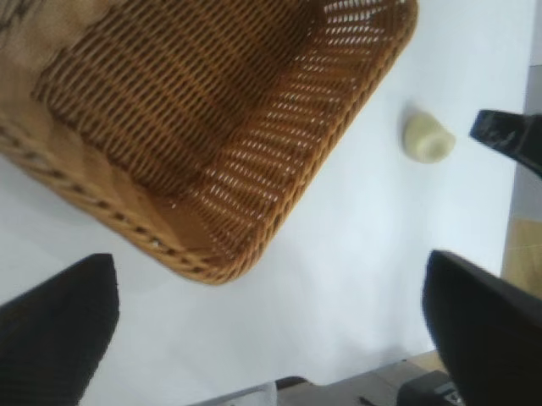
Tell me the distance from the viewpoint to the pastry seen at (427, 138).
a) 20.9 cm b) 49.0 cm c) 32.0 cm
b) 49.0 cm

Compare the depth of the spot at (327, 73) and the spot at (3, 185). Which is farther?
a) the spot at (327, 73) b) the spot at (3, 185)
a) the spot at (327, 73)

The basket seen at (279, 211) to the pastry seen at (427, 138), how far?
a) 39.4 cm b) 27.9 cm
b) 27.9 cm

